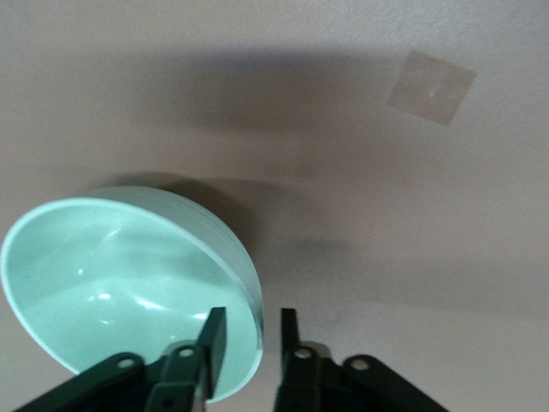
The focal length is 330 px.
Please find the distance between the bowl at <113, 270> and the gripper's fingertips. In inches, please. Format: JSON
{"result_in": 3.9}
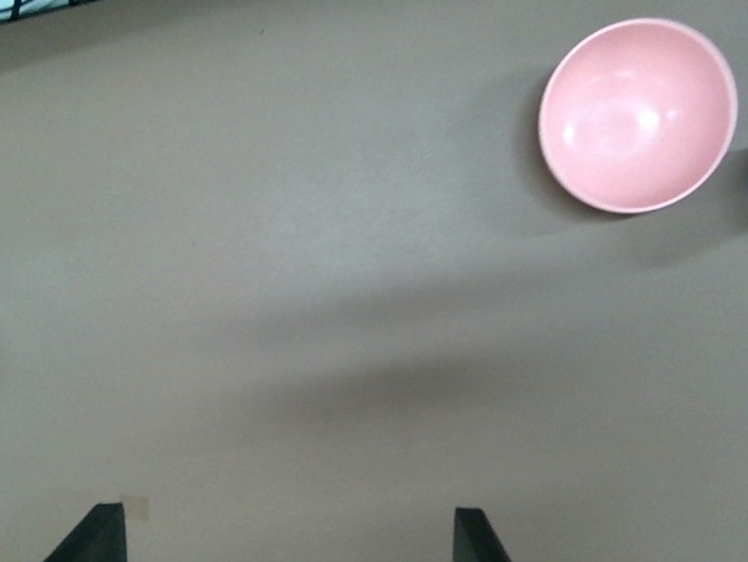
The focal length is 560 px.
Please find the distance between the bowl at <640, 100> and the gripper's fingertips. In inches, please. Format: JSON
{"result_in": 16.9}
